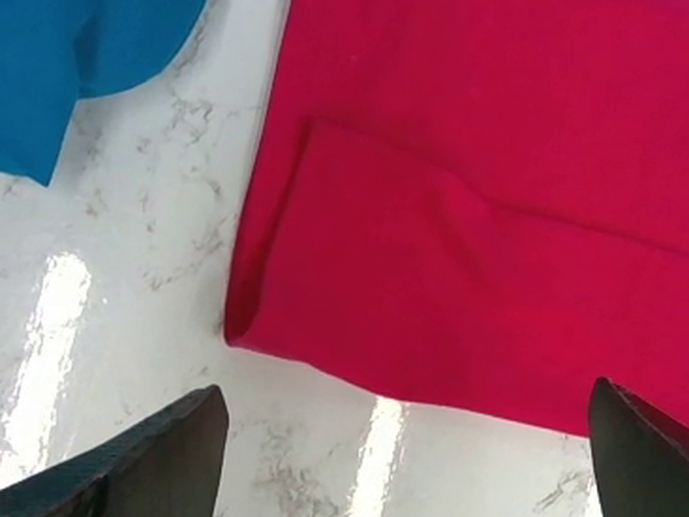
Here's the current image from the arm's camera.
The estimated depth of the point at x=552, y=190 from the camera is 36.1cm.
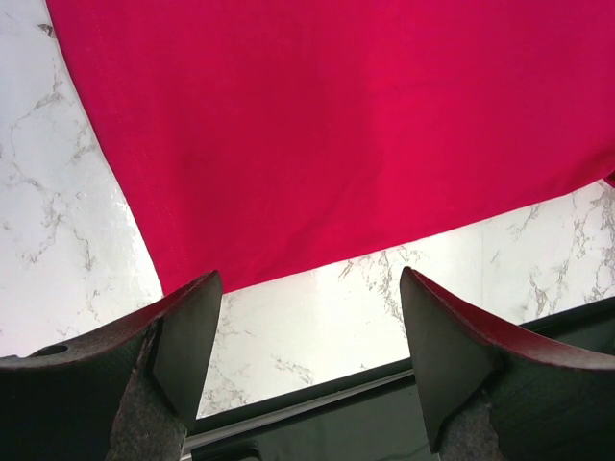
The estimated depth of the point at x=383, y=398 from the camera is 34.4cm.
